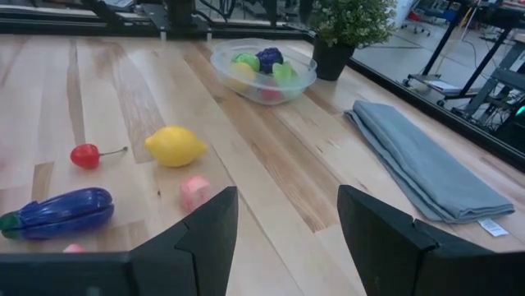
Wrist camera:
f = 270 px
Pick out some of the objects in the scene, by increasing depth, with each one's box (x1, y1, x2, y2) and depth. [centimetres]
1. dark purple toy vegetable: [0, 187, 114, 239]; 20.4 cm
2. pink toy block: [180, 175, 212, 212]; 24.1 cm
3. red cherry: [71, 144, 127, 169]; 25.7 cm
4. yellow toy fruit: [145, 126, 208, 167]; 26.7 cm
5. blue folded cloth: [345, 101, 514, 224]; 32.9 cm
6. clear plastic bowl: [211, 39, 317, 105]; 41.4 cm
7. red cherry: [261, 81, 281, 101]; 42.0 cm
8. yellow toy fruit: [228, 62, 256, 92]; 42.5 cm
9. green toy vegetable: [272, 61, 302, 98]; 44.1 cm
10. green toy vegetable: [231, 53, 260, 72]; 46.5 cm
11. potted green plant: [308, 0, 395, 81]; 46.8 cm
12. dark purple toy vegetable: [256, 48, 284, 74]; 49.9 cm

